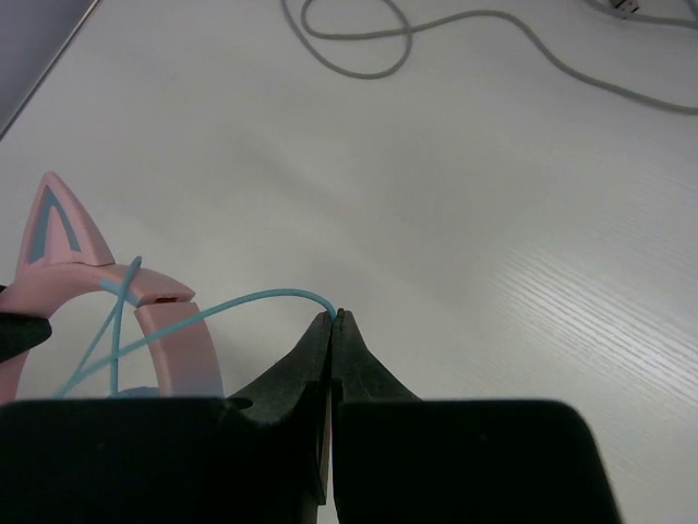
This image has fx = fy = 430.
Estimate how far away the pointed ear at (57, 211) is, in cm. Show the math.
Actual size ≈ 3.9 cm
Opposite edges: (53, 174), (64, 262)
Size in pixels = √((64 − 53)² + (262 − 174)²) = 89 px
Distance = focal length × actual size ÷ size in pixels = 430 × 3.9 ÷ 89 = 18.8 cm
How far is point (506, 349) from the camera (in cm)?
31.5
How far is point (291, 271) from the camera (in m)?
0.370
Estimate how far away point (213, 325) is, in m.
0.377
